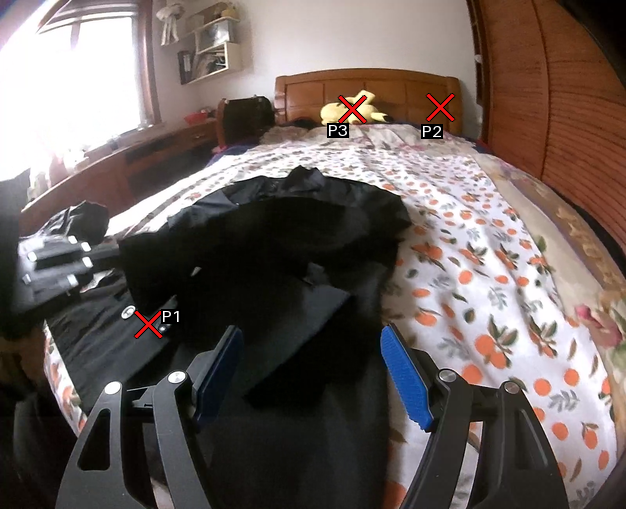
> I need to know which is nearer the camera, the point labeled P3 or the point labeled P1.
The point labeled P1.
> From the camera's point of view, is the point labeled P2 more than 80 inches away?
No.
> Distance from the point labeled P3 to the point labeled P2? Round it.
~27 inches.
